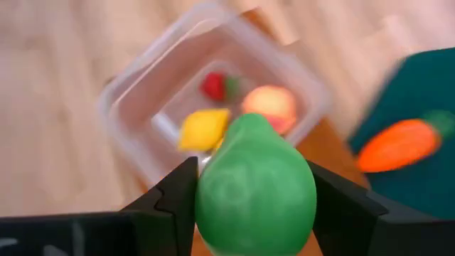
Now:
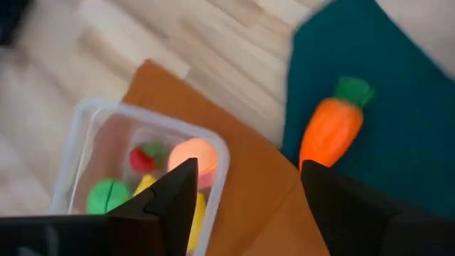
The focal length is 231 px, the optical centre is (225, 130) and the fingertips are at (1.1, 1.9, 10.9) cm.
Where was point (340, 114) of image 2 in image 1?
[421, 135]
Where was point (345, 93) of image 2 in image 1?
[432, 120]
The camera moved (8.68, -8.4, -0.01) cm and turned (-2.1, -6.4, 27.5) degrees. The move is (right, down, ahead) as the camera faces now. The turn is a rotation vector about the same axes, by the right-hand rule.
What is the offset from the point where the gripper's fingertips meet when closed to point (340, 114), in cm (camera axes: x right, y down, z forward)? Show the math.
Match in image 1: (421, 135)
Lens distortion: small
With the camera's turn undone = (421, 135) rotated by (2.1, 6.4, -27.5) degrees = (446, 19)
Parallax in x = 446 - 340 = 106 px
Pixels from centre = 446 - 225 = 221 px
Depth = (focal length × move right - pixels from centre × move ahead) / parallax = (231 × 8.68 - 221 × (-0.01)) / 106 = (2005.08 - (-2.21)) / 106 = 2007.29 / 106 = 18.9 cm
Right of the camera = (x - centre x) × depth / focal length = (340 - 225) × 18.9 / 231 = 9.4 cm
Down from the camera = (y - centre y) × depth / focal length = (114 - 130) × 18.9 / 231 = -1.3 cm
From the fingertips = (right, down, depth) - fingertips = (9.4, -1.3, 18.9) - (1.1, 1.9, 10.9) = (8.3, -3.2, 8.0) cm
Between the fingers? no
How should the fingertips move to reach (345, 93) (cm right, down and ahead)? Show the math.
Match in image 1: (432, 120)
Lens distortion: small
With the camera's turn undone = (432, 120) rotated by (2.1, 6.4, -27.5) degrees = (451, -3)
Parallax in x = 451 - 345 = 106 px
Pixels from centre = 451 - 225 = 226 px
Depth = (focal length × move right - pixels from centre × move ahead) / parallax = (231 × 8.68 - 226 × (-0.01)) / 106 = (2005.08 - (-2.26)) / 106 = 2007.34 / 106 = 18.9 cm
Right of the camera = (x - centre x) × depth / focal length = (345 - 225) × 18.9 / 231 = 9.8 cm
Down from the camera = (y - centre y) × depth / focal length = (93 - 130) × 18.9 / 231 = -3.0 cm
From the fingertips = (right, down, depth) - fingertips = (9.8, -3.0, 18.9) - (1.1, 1.9, 10.9) = (8.7, -4.9, 8.0) cm
Between the fingers? no
